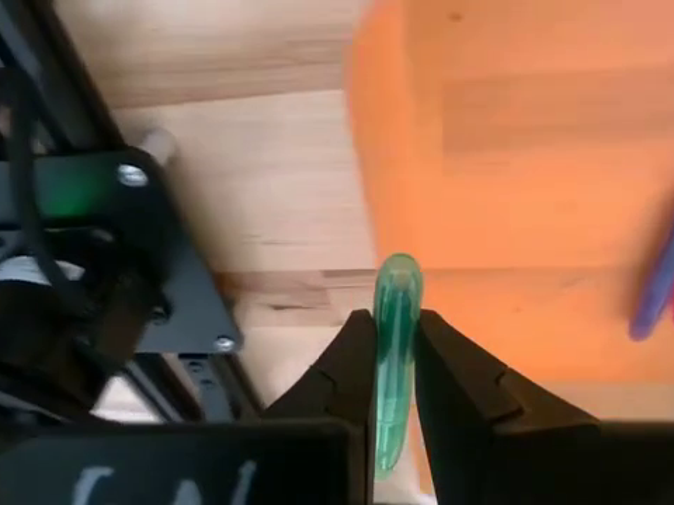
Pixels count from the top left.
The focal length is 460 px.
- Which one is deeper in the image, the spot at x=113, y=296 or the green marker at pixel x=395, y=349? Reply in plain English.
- I think the spot at x=113, y=296.
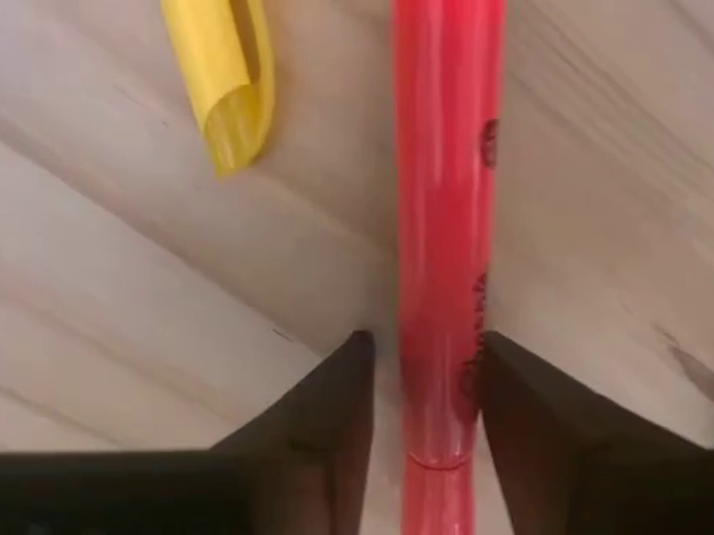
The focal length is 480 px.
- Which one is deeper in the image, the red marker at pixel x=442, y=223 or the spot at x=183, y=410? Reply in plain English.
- I think the spot at x=183, y=410.
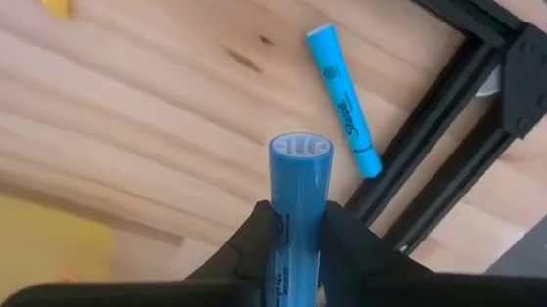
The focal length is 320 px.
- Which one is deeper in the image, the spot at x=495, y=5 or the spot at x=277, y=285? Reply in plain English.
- I think the spot at x=495, y=5.
